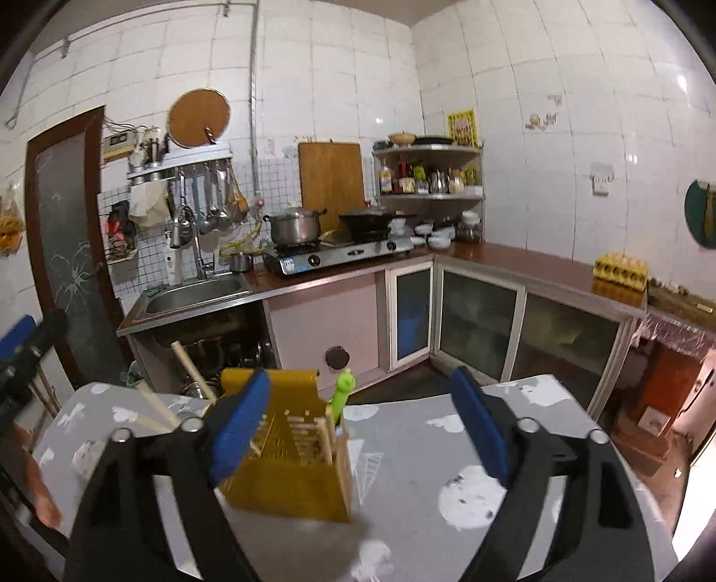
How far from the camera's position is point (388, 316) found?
1.40m

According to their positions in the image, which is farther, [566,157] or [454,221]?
[454,221]

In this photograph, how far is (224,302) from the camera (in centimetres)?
93.1

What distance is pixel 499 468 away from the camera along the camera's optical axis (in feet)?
0.20

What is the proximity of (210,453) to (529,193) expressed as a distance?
5.991 ft

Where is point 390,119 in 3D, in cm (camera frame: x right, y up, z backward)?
(23.6, 129.2, -173.9)

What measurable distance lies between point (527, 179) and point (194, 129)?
76.70 inches

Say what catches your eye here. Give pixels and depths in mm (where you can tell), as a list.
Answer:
- yellow slotted utensil holder [287,466]: 195 mm
- grey patterned table [448,448]: 323 mm
- wooden handle [190,370]
- green frog-topped utensil [343,390]: 244 mm

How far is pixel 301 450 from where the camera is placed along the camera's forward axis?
287 millimetres

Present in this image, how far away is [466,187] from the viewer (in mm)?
1631

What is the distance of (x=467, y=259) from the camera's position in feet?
4.21

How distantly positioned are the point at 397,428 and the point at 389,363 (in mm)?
1153

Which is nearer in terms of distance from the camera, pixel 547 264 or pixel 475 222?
pixel 547 264

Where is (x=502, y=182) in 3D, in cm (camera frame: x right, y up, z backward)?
(93.2, 72.4, -151.1)

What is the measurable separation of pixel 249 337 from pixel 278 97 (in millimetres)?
1435

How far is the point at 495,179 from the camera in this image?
1.55 m

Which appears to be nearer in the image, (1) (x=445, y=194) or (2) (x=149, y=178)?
(2) (x=149, y=178)

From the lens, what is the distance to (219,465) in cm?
6.4
